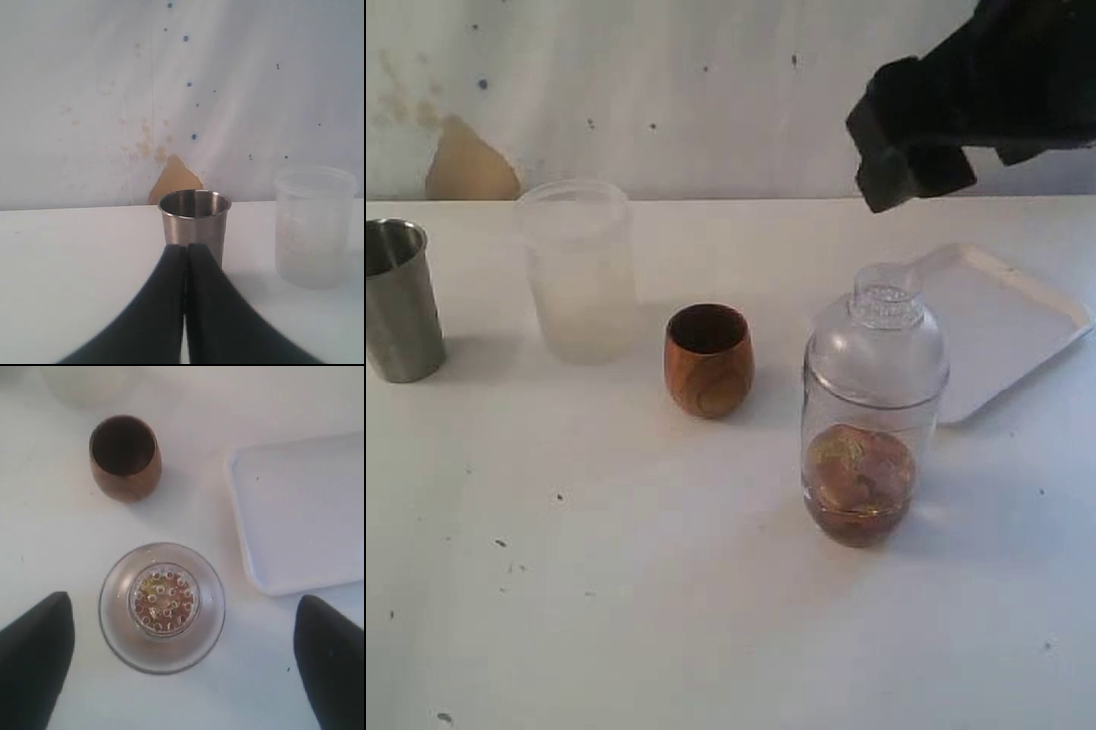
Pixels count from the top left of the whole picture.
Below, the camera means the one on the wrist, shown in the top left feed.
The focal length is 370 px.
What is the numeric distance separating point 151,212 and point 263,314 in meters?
0.33

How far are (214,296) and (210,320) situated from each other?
10mm

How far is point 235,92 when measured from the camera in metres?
0.68

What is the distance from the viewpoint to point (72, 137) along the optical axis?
69.8cm

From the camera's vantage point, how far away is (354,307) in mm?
441

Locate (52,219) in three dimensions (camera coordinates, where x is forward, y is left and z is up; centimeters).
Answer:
(68.1, 23.4, -6.8)

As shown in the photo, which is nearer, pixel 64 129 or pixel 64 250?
pixel 64 250

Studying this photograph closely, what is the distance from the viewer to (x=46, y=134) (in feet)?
2.28

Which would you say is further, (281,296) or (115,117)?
(115,117)

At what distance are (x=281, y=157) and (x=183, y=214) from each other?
31.7cm

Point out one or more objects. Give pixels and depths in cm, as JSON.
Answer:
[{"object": "steel tumbler", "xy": [196, 220], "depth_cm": 40.3}]

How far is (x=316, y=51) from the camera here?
2.167 ft

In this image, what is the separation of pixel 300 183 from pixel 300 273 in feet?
0.37

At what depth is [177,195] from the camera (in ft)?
1.58

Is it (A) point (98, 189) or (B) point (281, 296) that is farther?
(A) point (98, 189)

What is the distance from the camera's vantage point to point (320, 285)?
475mm

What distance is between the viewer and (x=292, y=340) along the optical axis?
0.39m

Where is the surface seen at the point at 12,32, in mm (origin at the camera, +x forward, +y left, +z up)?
(631, 289, 255)
